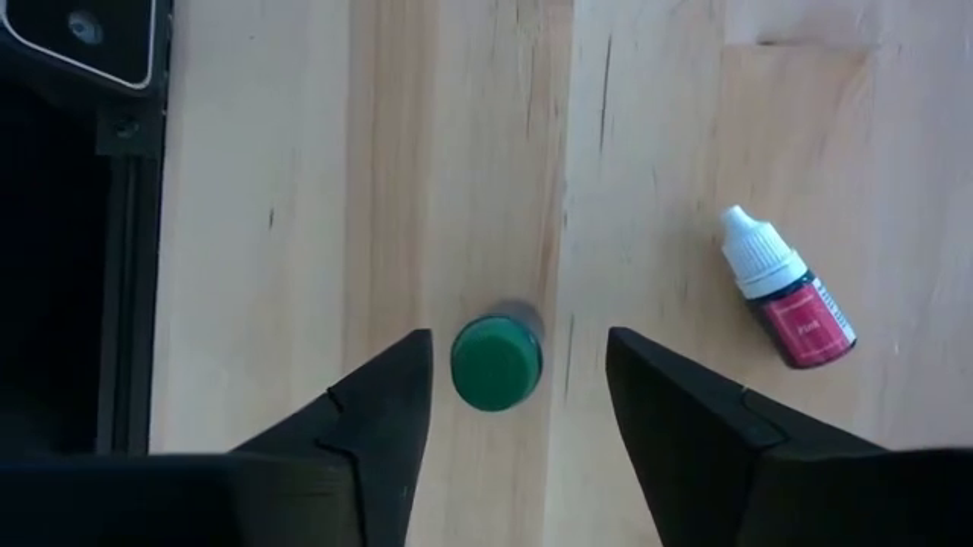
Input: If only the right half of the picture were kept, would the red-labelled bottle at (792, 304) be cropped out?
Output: no
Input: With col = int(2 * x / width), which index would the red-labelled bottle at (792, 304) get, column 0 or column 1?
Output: column 1
